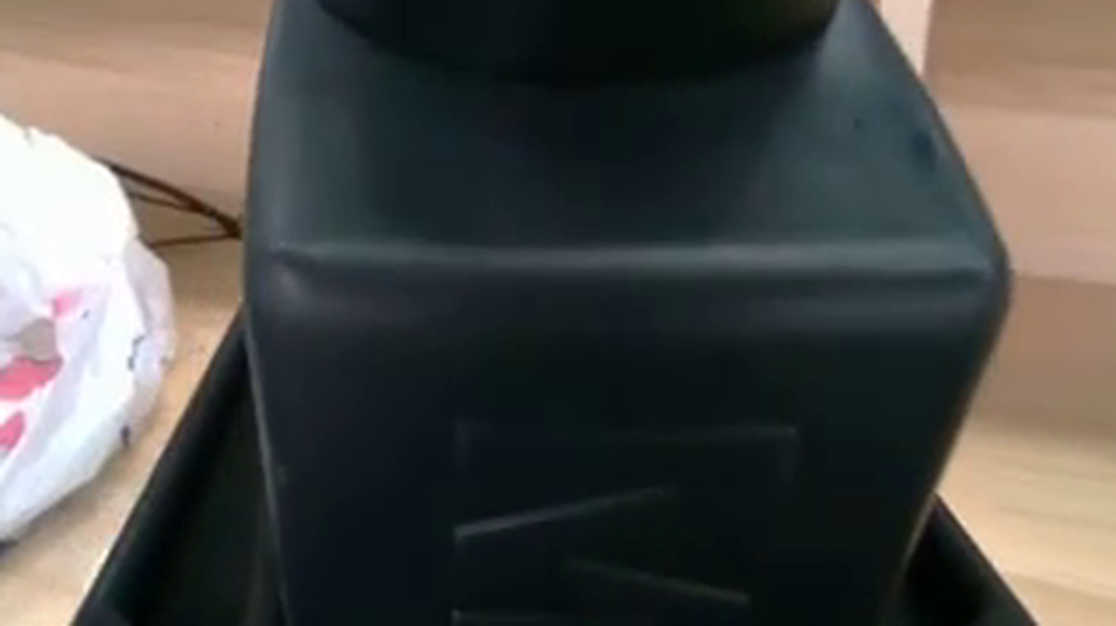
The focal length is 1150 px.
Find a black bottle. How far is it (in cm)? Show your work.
Location: (631, 271)
Opposite edges: (246, 316), (998, 316)
Size in the image = 998 - 246 = 752 px
Actual size ~ 3.6 cm
Depth = focal length * actual size / size in the image = 1150 * 3.6 / 752 = 5.5 cm
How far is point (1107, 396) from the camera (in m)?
0.445
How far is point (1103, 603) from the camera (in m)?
0.355
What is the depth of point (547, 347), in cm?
5.5
